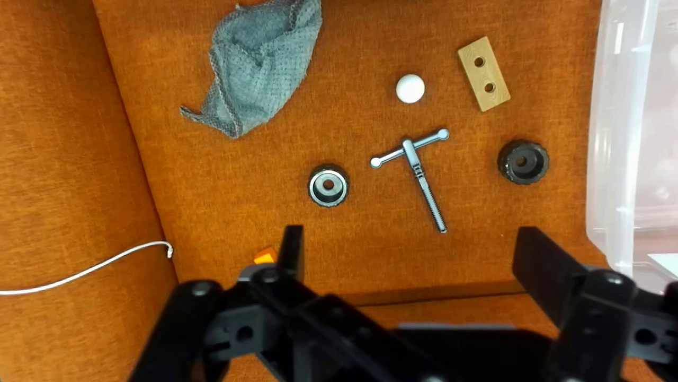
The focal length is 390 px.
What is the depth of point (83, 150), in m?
0.51
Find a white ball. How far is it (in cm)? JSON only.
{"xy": [410, 84], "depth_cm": 49.8}
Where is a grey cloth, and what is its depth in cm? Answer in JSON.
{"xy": [265, 36], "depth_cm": 50.7}
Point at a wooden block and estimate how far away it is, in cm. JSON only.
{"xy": [476, 54], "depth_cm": 50.2}
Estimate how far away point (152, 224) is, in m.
0.61
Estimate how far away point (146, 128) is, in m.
0.56
